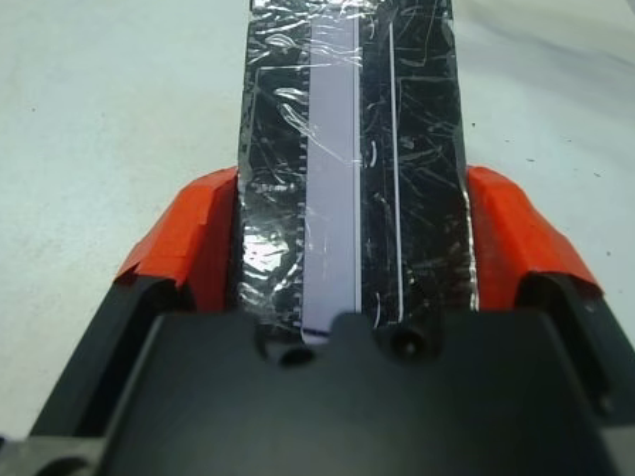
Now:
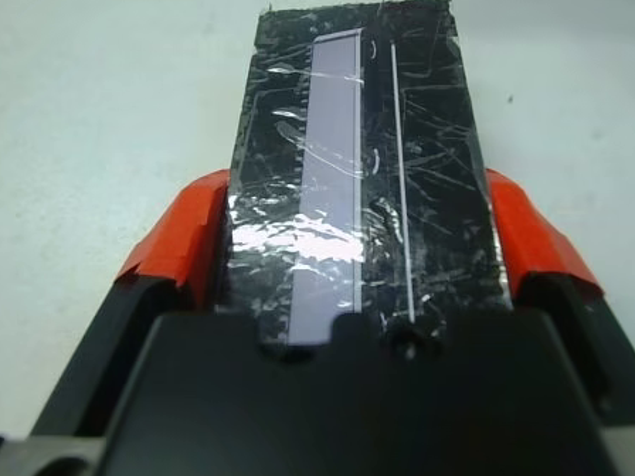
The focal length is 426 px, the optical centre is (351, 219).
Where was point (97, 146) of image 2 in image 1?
[164, 76]
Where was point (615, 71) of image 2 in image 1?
[537, 115]
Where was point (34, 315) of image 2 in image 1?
[111, 163]
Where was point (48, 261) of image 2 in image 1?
[123, 135]
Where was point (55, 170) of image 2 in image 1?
[132, 84]
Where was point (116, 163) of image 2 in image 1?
[177, 89]
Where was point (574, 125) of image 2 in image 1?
[501, 139]
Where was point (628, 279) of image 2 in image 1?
hidden
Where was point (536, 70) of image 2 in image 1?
[482, 102]
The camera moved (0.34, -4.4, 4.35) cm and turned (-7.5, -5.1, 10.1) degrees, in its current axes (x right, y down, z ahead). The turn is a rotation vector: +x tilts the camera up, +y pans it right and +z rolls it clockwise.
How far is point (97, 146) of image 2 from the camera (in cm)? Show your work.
Same point in image 1: (164, 76)
Lens distortion: small
Without the rotation = (164, 76) rotated by (7.5, 5.1, -10.1) degrees = (173, 51)
Shift in y = 51 - 146 = -95 px
Pixels from centre = 51 - 219 = -168 px
Depth = (focal length * move down - pixels from centre * move ahead) / shift = (426 * (-4.4) - (-168) * 4.35) / (-95) = (-1874.4 - (-730.8)) / (-95) = -1143.6 / (-95) = 12.0 cm
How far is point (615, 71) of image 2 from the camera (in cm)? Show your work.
Same point in image 1: (537, 115)
Lens distortion: small
Without the rotation = (537, 115) rotated by (7.5, 5.1, -10.1) degrees = (566, 10)
Shift in y = 10 - 71 = -61 px
Pixels from centre = 10 - 219 = -209 px
Depth = (focal length * move down - pixels from centre * move ahead) / shift = (426 * (-4.4) - (-209) * 4.35) / (-61) = (-1874.4 - (-909.15)) / (-61) = -965.25 / (-61) = 15.8 cm
